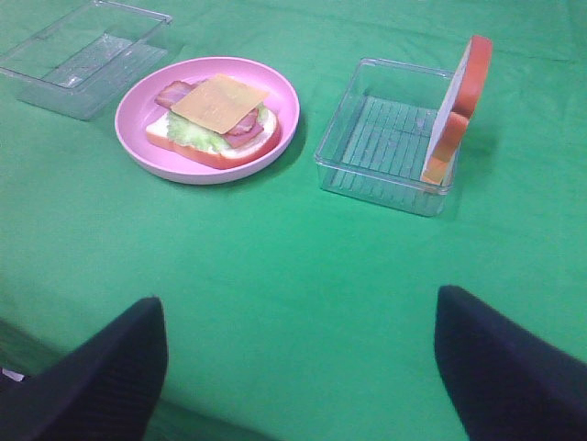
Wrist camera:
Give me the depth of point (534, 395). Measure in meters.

Estimated at 0.077 m.

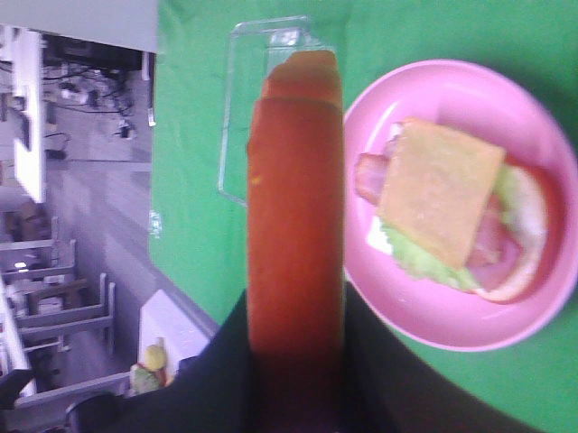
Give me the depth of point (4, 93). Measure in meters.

Estimated at 1.983 m.

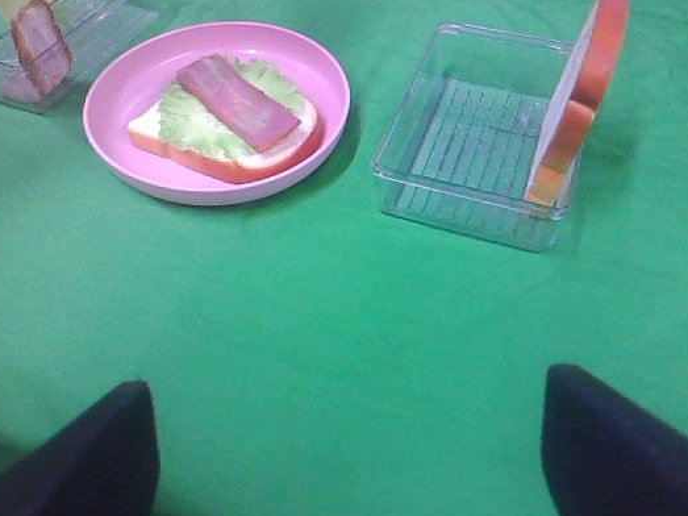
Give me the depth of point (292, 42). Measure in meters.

Estimated at 0.561 m.

